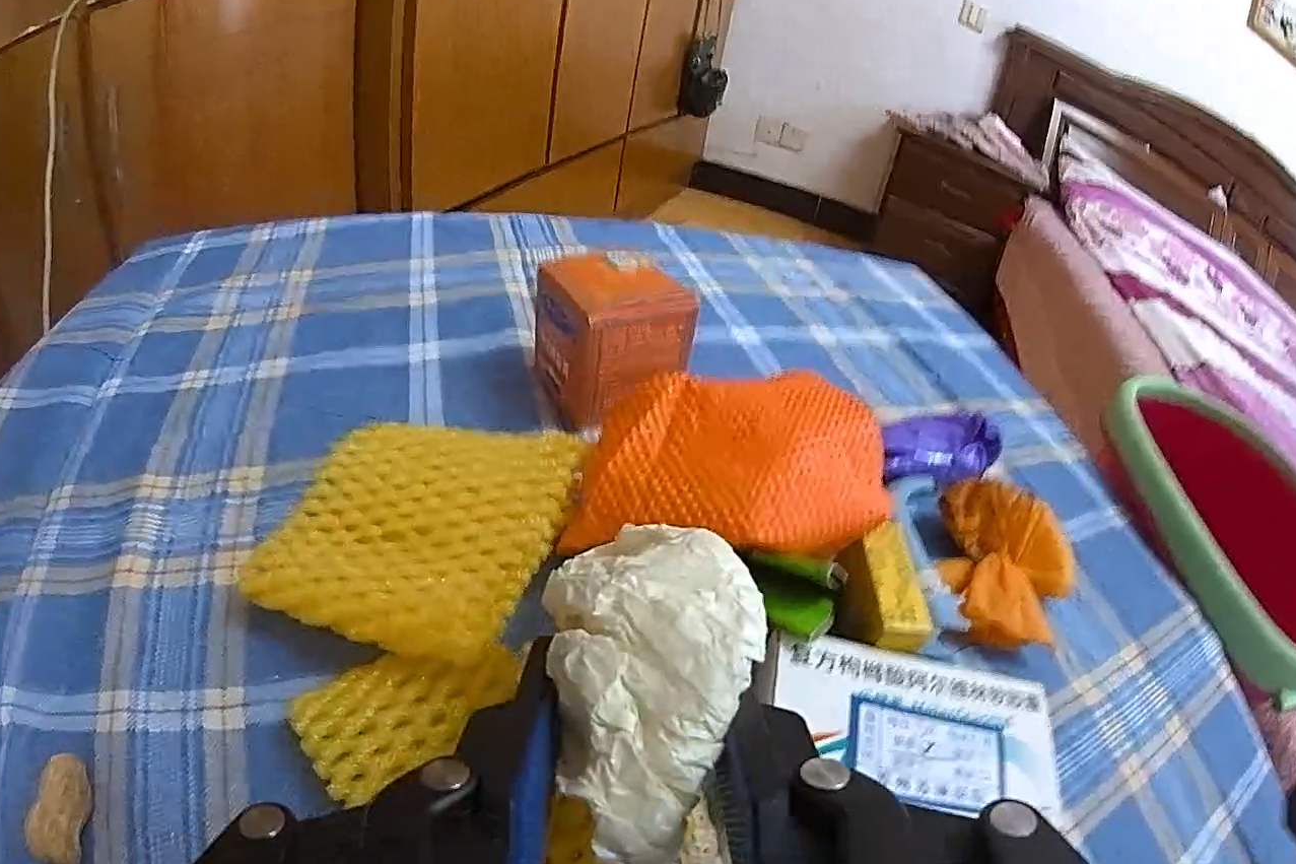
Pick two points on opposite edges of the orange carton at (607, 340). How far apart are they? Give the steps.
True size ~ 5.8 cm
Endpoints: (535, 339), (693, 342)
Apparent size = sqrt((693 - 535)**2 + (342 - 339)**2) = 158 px
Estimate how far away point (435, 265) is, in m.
0.299
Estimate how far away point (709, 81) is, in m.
1.489
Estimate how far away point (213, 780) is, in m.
0.116
